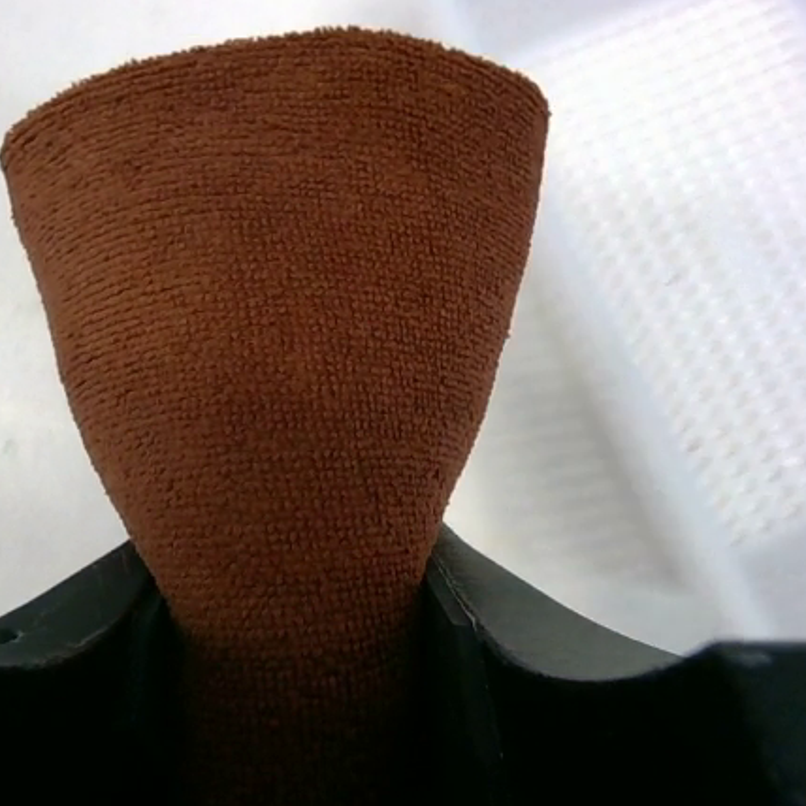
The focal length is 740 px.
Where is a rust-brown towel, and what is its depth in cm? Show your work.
Position in the image: (277, 228)
Endpoints: (253, 40), (414, 778)
Size in the image = √((414 − 253)² + (778 − 40)²) = 755 px
True size ≈ 9.9 cm
Distance = focal length × true size / size in the image = 740 × 9.9 / 755 = 9.7 cm
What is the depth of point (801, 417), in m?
0.351
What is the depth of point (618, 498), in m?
0.346
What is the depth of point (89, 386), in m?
0.099
